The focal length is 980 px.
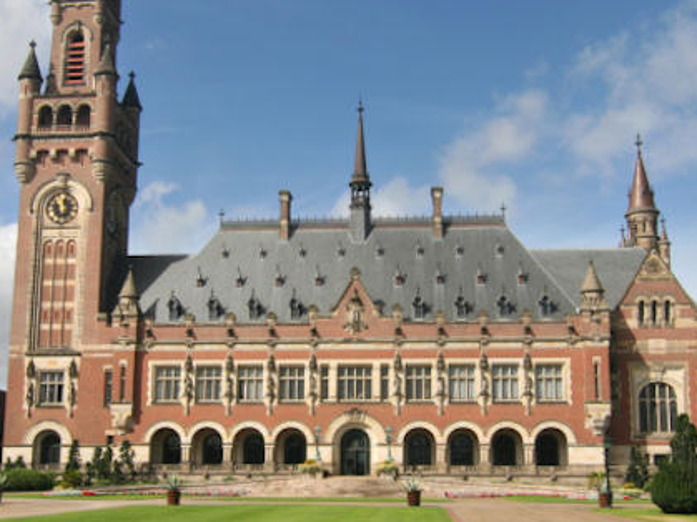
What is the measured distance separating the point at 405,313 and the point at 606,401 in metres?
15.0

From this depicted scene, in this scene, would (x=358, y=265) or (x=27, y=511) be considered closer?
(x=27, y=511)

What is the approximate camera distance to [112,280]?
74.6 meters

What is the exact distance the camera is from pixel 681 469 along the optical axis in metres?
39.8

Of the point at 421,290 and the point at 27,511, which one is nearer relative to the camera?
the point at 27,511

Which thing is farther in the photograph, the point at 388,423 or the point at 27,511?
the point at 388,423

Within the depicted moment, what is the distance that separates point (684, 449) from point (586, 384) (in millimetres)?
25340

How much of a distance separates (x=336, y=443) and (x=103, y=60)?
33737 millimetres

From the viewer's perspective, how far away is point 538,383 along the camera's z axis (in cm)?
6804

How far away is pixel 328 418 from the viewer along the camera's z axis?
68173 mm

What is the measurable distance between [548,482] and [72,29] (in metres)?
49.2

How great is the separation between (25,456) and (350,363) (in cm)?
2384

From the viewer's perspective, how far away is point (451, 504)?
45681 mm

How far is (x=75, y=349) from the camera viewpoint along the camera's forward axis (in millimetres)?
70425

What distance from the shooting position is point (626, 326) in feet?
228

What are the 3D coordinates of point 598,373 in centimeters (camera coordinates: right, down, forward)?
(1679, 756, 6629)

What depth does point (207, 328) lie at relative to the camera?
7027cm

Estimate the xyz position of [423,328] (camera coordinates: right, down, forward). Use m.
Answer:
(5.26, 4.74, 69.10)

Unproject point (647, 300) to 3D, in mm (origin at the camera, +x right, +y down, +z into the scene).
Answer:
(21174, 2770, 69745)

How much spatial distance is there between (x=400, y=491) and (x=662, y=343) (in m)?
25.1

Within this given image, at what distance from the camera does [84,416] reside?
69501 millimetres
